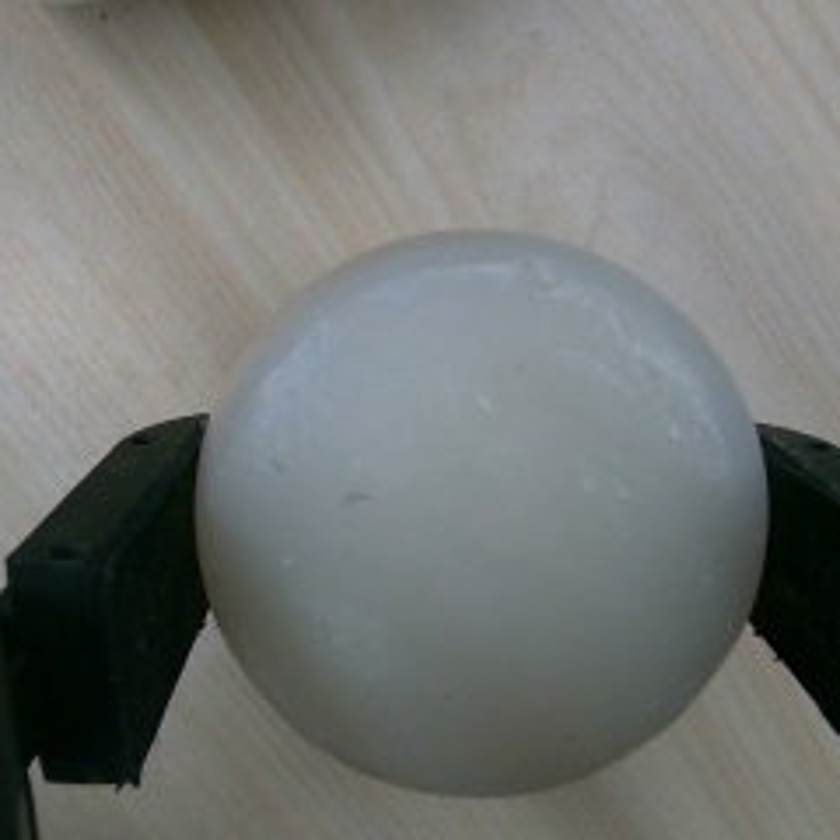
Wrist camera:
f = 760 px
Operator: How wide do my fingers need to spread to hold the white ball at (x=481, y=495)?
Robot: 6.1 centimetres
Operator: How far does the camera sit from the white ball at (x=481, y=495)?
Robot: 7.6 centimetres
